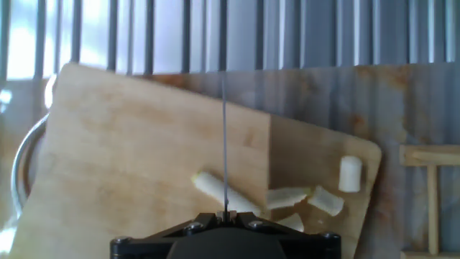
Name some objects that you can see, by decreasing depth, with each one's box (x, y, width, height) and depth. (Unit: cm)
metal bowl: [11, 76, 45, 143]; 34.9 cm
wooden cutting board: [10, 64, 371, 195]; 33.2 cm
white vegetable piece: [267, 188, 43, 21]; 32.7 cm
wooden rack: [400, 145, 60, 114]; 32.7 cm
white vegetable piece: [276, 213, 28, 19]; 32.6 cm
white vegetable piece: [192, 172, 69, 45]; 32.5 cm
white vegetable piece: [308, 186, 36, 31]; 32.4 cm
white vegetable piece: [339, 156, 23, 37]; 31.4 cm

